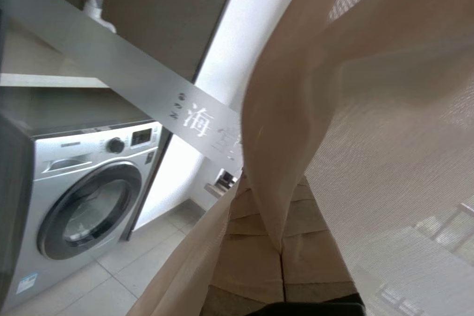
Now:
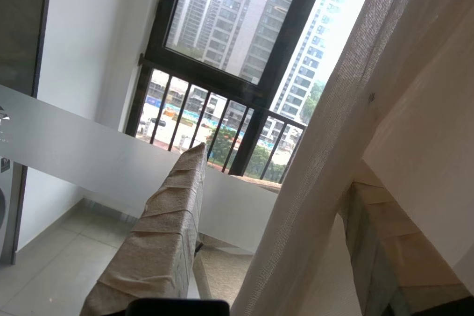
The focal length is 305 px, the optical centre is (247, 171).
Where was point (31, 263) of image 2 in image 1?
[139, 244]
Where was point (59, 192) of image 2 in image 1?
[173, 191]
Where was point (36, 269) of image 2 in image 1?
[142, 250]
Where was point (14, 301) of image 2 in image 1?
[122, 272]
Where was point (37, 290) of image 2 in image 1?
[139, 268]
